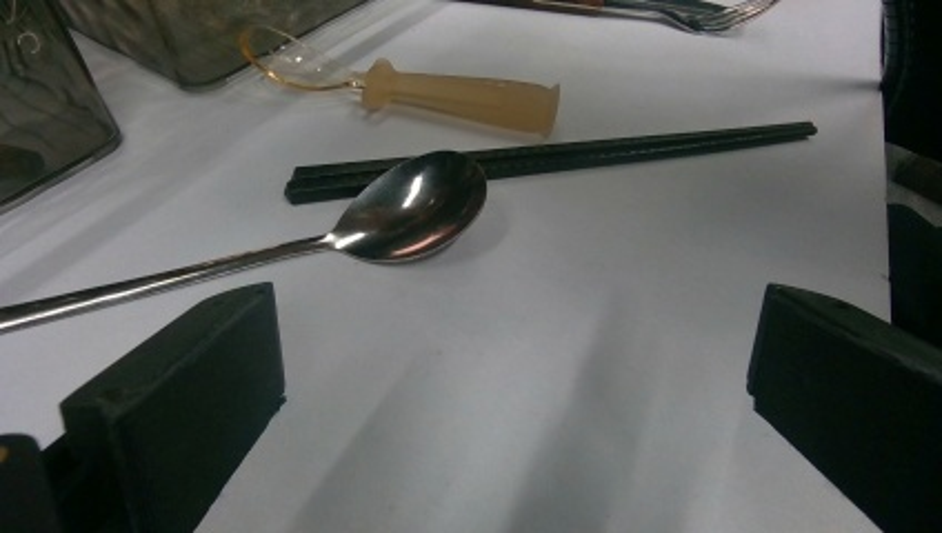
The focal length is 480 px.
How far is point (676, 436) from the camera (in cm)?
13.3
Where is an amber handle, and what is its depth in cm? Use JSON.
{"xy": [507, 105], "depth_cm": 19.5}
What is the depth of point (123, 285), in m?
0.137
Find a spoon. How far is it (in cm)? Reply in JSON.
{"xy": [409, 214], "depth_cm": 15.2}
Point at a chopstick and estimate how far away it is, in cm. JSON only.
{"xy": [334, 180], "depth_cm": 16.7}
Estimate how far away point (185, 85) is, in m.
0.190
